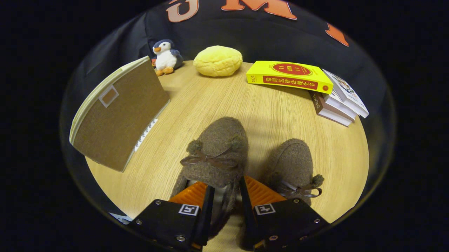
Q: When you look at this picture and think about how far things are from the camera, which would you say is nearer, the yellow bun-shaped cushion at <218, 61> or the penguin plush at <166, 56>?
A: the yellow bun-shaped cushion
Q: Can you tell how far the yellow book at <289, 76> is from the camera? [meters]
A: about 0.253 meters
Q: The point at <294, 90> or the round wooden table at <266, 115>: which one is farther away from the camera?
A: the point at <294, 90>
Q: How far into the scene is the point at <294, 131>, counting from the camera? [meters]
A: about 0.228 meters
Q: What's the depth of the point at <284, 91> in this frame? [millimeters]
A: about 309 millimeters
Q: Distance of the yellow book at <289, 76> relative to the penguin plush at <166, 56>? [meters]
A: about 0.489 meters
